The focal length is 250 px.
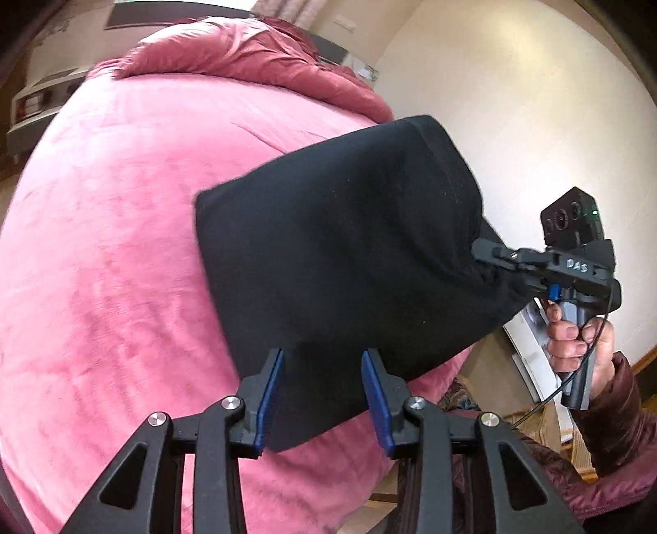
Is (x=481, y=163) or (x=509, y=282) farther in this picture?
(x=481, y=163)

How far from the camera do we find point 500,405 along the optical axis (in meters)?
1.336

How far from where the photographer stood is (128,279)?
197 millimetres

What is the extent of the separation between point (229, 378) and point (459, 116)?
229.6cm

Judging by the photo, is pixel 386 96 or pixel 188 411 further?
pixel 386 96

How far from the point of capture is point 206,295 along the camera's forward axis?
23.4cm

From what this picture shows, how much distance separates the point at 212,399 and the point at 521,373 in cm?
253.2

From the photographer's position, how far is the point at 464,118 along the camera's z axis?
4.925 ft

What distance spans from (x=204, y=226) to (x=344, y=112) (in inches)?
45.40

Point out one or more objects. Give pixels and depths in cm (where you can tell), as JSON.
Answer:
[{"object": "white wall", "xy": [513, 103]}, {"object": "rumpled pink duvet", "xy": [246, 54]}, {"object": "pink bed", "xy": [115, 247], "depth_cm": 20.4}, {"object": "black pants", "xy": [349, 255]}]

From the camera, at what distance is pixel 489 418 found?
0.062 m

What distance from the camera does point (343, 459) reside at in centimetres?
21.5

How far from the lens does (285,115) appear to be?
637mm

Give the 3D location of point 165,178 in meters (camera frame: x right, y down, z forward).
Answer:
(-0.226, -0.148, 0.288)

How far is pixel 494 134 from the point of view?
54.76 inches

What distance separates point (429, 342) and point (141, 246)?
0.295 m

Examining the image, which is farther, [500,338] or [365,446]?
[500,338]

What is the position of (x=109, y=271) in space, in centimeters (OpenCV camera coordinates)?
(-21.7, -1.1, 18.8)
